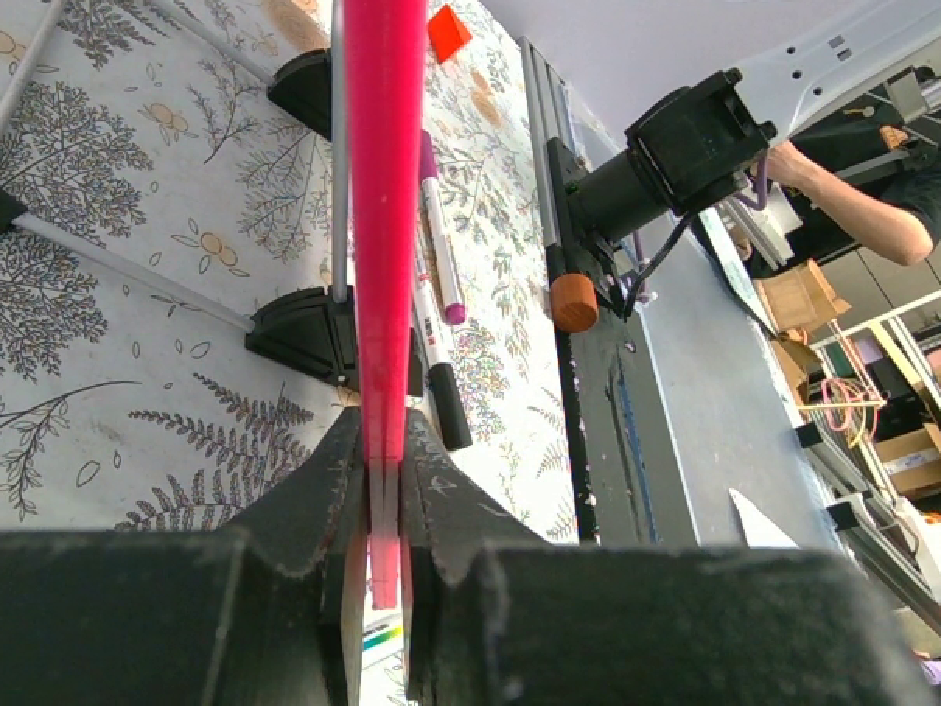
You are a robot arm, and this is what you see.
the marker near (454,305) approach depth from fingertips = 15.7 cm.
the marker near (454,305) left/right from fingers = 3.5 cm to the right.
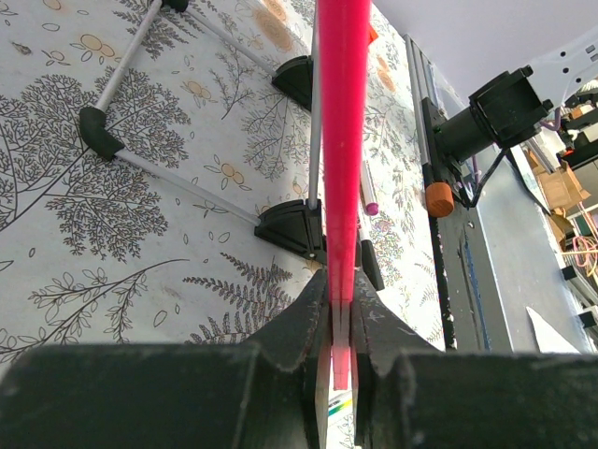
the marker near (367,203) approach depth from fingertips = 15.8 cm.
the marker near (367,203) left/right from fingers = 2.1 cm to the right.
